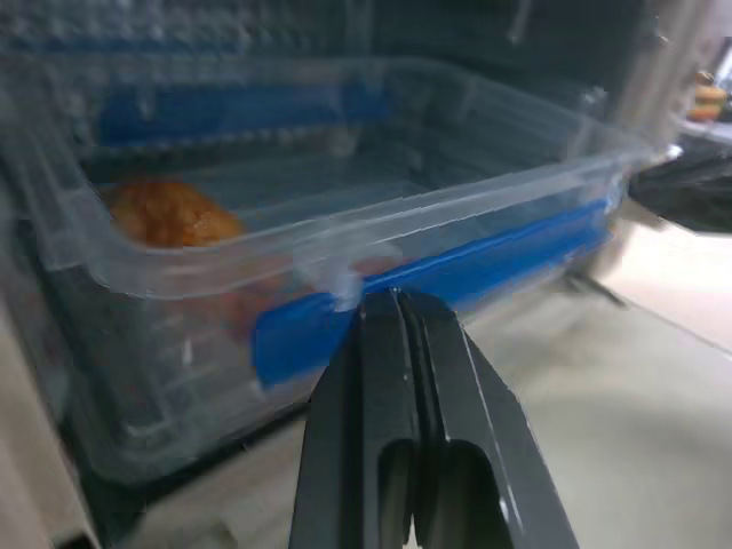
How far is point x=538, y=355 away from point x=654, y=97? (Unit: centimetres)
Around 14.1 centimetres.
Determine whether point x=654, y=97 is located at a distance greater than 40 centimetres from the camera.
No.
I need to know: is point x=296, y=231 nearer the camera than point x=620, y=102 is?
Yes.
What depth would a depth sensor at the camera report for point x=309, y=48? (Unit: centimetres)
Around 31.4 centimetres.
Find the depth of point x=470, y=380. (Unit: centimetres)
Around 6.7 centimetres.
Is the gap between the camera and point x=598, y=233 smaller than 14 centimetres?
No.
What is the direct line distance between point x=296, y=231 and point x=309, y=48? (Unit: centimetres)
Around 26.6 centimetres.
